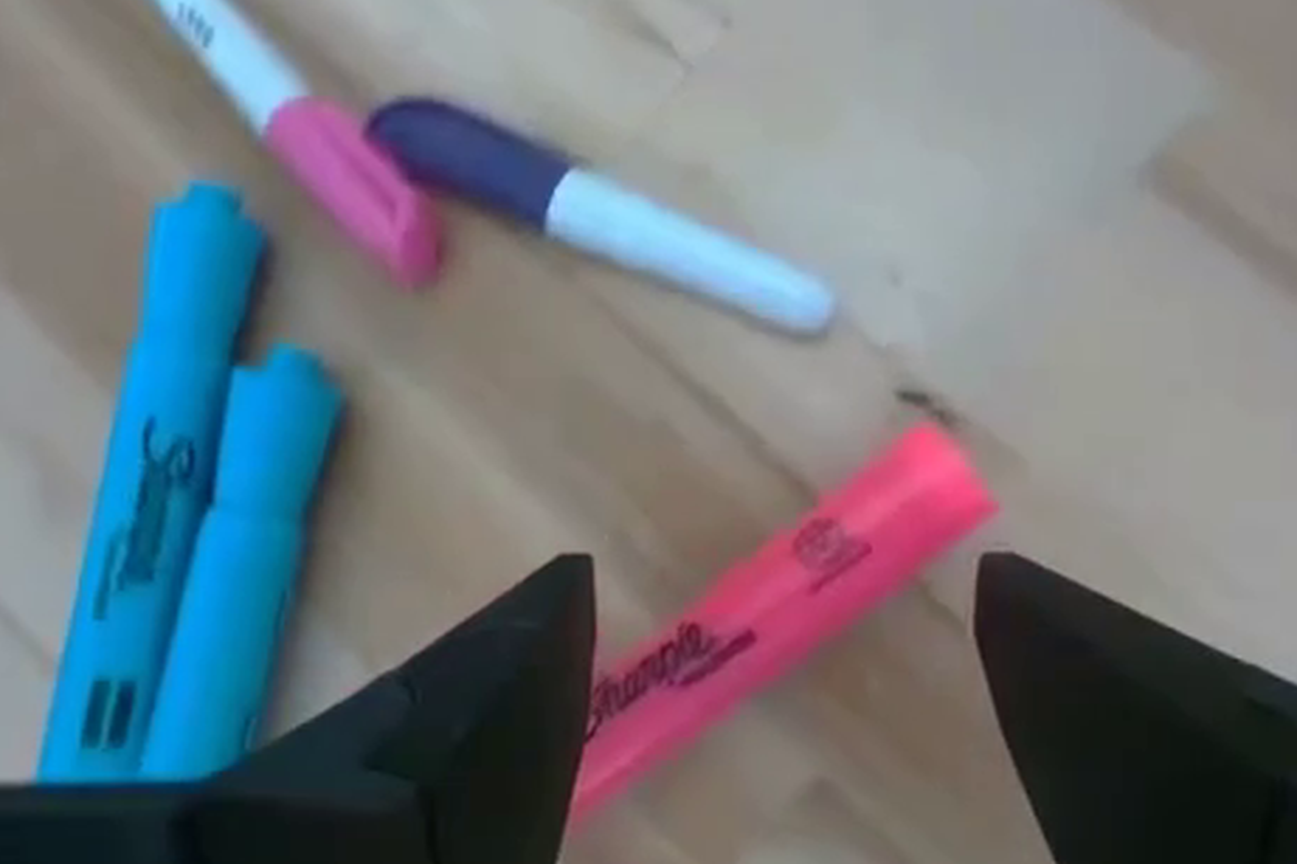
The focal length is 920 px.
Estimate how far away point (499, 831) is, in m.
0.072
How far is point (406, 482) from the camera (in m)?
0.168
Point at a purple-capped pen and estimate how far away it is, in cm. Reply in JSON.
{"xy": [597, 204], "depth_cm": 15.5}
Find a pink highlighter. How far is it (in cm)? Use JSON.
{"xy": [763, 617], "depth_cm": 14.2}
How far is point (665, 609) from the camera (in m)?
0.160
